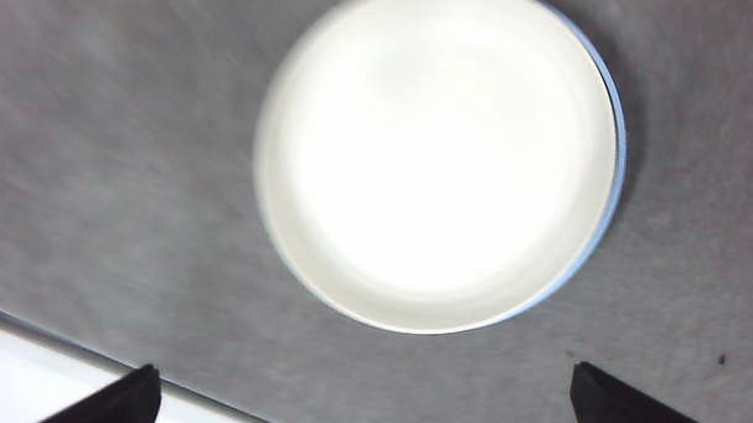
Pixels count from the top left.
Prompt: Relative to the hand, does the white plate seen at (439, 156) fall on the left or right?
Response: right

